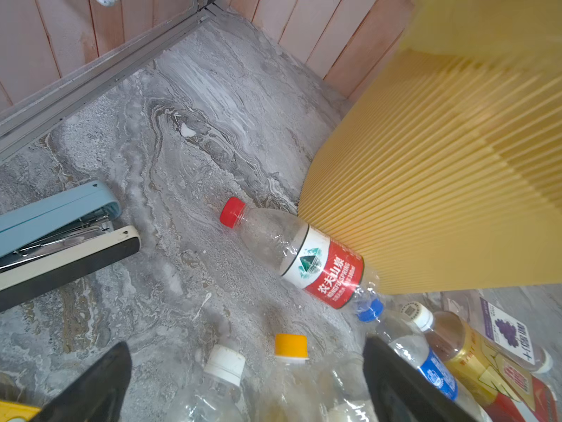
Work out how far the gripper fingertips are from the red-capped bottle at [311, 256].
A) 15.4 cm
B) 50.2 cm
C) 33.8 cm
D) 22.8 cm
A
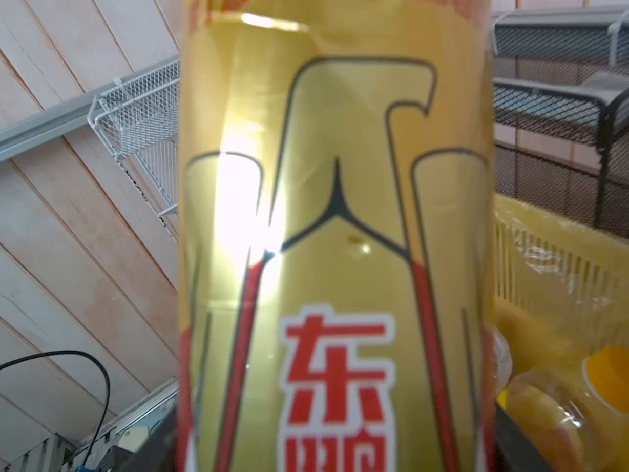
Work out how far the gripper fingertips are from the bin at [560, 261].
A) 20.5 cm
B) 39.8 cm
C) 5.4 cm
D) 10.5 cm
A
